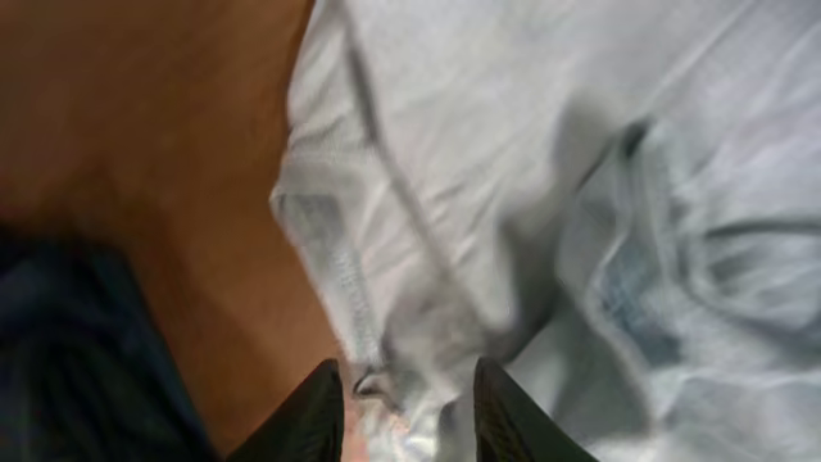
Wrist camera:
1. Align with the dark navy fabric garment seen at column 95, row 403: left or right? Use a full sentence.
To bring the tool in line with the dark navy fabric garment seen at column 95, row 403, nudge it left.
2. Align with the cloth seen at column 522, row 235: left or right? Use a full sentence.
To bring the tool in line with the cloth seen at column 522, row 235, nudge it right.
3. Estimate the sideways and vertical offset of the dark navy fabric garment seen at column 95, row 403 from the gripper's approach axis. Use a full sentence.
The sideways and vertical offset from the gripper's axis to the dark navy fabric garment seen at column 95, row 403 is 145 mm left and 82 mm down.
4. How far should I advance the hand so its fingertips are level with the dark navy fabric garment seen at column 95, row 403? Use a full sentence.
For the fingertips to be even with the dark navy fabric garment seen at column 95, row 403, the arm must advance 64 mm.
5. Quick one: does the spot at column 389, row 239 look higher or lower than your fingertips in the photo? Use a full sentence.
The spot at column 389, row 239 is higher in the photo.
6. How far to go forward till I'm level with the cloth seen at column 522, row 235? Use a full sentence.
The approach depth from the fingertips to the cloth seen at column 522, row 235 is about 66 mm.
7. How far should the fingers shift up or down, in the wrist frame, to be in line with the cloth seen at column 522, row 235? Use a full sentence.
According to the wrist camera, the cloth seen at column 522, row 235 sits relative to the claw's center line at 4 mm up.
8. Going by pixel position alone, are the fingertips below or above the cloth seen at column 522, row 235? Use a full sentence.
The fingertips appear below the cloth seen at column 522, row 235 in the photo.
